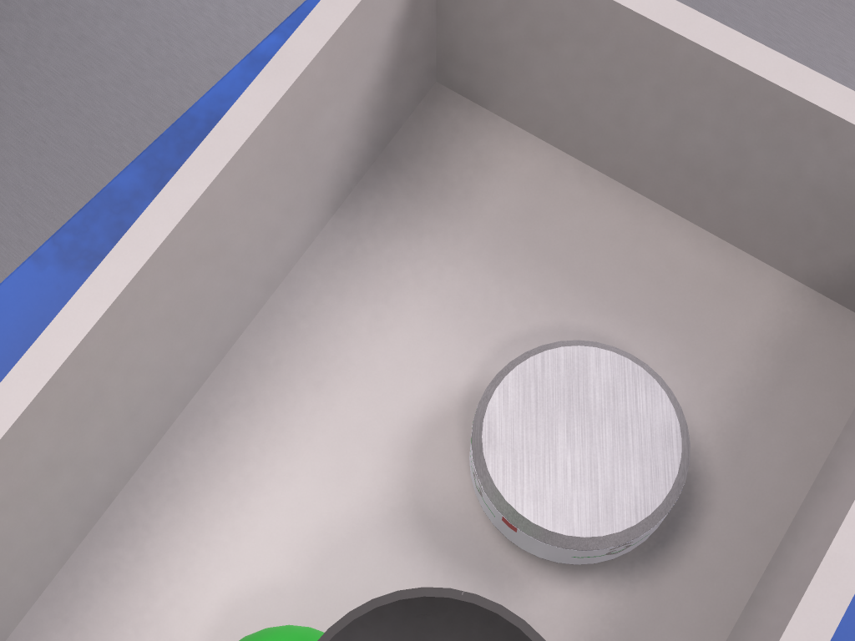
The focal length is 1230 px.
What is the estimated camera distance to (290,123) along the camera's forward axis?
459mm

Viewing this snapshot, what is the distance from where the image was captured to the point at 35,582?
478mm

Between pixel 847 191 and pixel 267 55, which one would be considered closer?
pixel 847 191

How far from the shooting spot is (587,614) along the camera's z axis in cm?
48.4

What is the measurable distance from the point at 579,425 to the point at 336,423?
104 millimetres

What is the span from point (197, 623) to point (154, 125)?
118.2 centimetres

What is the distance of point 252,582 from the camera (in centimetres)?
49.0

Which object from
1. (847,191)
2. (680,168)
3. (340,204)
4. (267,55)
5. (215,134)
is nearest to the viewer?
(215,134)

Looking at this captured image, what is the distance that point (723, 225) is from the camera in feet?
1.764

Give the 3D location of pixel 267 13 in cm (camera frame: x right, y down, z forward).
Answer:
(-21.3, -40.8, 164.3)

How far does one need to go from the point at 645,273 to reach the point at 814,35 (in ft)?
3.974

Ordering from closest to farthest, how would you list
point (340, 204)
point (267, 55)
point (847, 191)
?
point (847, 191)
point (340, 204)
point (267, 55)

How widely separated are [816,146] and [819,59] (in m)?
1.240

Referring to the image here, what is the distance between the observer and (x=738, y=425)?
0.514 m

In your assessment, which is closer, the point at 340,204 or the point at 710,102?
the point at 710,102

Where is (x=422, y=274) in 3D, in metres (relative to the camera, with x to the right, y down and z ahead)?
(-0.002, -0.020, 0.542)

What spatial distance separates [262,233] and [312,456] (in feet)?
0.310

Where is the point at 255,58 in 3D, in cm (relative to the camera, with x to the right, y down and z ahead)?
(-8.2, -12.5, 59.0)

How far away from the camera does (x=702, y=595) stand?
0.487 meters

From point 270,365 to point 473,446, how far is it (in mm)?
101

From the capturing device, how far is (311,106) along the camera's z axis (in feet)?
1.536

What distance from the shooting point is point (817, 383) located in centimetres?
52.1

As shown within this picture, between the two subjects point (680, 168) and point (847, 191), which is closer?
point (847, 191)
